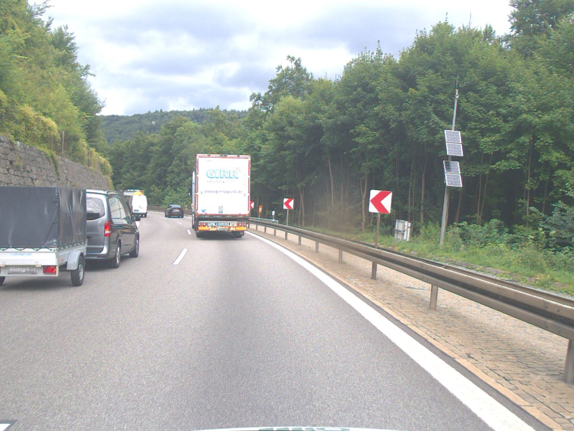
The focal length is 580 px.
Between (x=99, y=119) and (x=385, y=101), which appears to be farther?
(x=99, y=119)

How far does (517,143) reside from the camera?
32.9 m

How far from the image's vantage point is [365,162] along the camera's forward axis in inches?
2005

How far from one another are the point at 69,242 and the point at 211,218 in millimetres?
15677

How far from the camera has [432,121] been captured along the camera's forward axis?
34.5 meters

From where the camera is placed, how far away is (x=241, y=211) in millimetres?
26954

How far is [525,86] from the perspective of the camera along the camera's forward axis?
3361 centimetres

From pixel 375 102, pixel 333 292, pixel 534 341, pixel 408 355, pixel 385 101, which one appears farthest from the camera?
pixel 375 102

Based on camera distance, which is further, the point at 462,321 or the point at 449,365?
the point at 462,321

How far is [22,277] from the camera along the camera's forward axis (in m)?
9.15

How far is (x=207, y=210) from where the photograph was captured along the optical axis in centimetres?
2670

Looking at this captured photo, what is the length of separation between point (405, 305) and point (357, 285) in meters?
2.31

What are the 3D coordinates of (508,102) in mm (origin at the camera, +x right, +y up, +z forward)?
(12692, 6187, 33445)

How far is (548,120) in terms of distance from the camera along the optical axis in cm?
3131

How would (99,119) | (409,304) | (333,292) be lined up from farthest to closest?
(99,119) → (333,292) → (409,304)

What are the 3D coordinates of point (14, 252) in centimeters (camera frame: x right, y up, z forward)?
(-439, -57, 922)

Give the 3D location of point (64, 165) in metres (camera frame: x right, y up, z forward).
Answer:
(-11.34, 2.45, 29.27)

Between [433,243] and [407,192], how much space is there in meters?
16.8

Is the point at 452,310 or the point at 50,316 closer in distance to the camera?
the point at 50,316

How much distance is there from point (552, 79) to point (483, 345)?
29.8 meters

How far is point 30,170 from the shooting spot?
22.7 metres

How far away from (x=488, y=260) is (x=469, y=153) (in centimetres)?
1460

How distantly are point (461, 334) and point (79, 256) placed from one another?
8444mm
